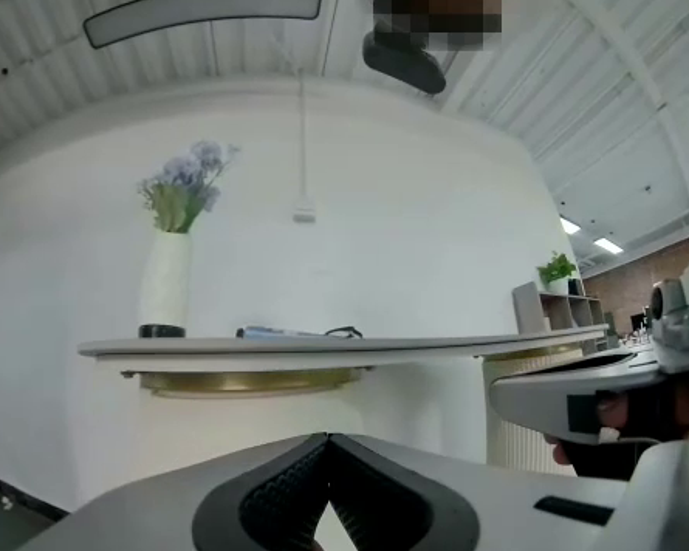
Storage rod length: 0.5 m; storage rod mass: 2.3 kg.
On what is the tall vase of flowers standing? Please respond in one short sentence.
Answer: The vase is standing on the tabletop.
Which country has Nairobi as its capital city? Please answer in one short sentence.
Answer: Nairobi is the capital city of Kenya.
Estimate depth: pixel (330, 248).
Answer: 0.907 meters
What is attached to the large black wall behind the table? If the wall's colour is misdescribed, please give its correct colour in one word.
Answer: White
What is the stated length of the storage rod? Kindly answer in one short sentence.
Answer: The stated length of the storage rod is 0.5 m.
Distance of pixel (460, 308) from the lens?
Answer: 0.948 meters
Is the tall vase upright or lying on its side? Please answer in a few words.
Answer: It is upright.
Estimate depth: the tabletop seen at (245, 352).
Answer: 0.166 meters
